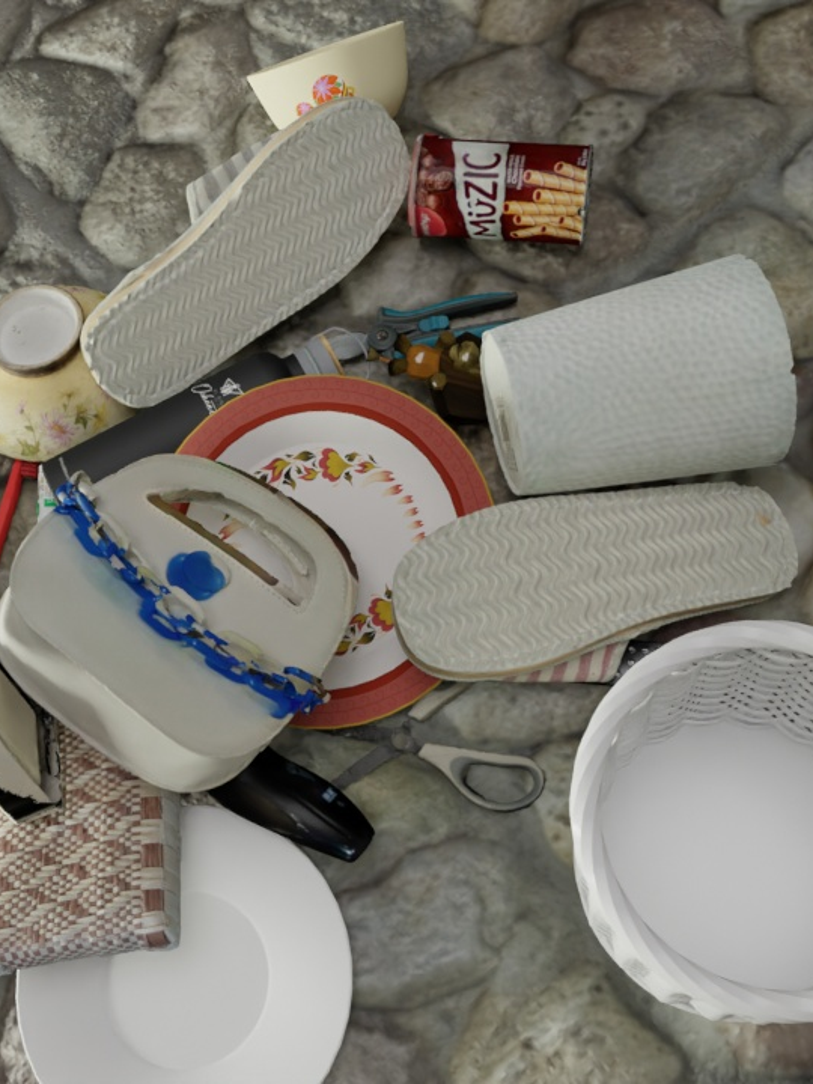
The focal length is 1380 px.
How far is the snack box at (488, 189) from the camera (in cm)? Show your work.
Opposite edges: (408, 183), (588, 197)
Physical span ~ 12.5 cm
Span in pixels = sqrt((588 - 408)**2 + (197 - 183)**2) = 181 px
Distance from the camera = focal length * physical span / span in pixels = 1380 * 12.5 / 181 = 95.3 cm
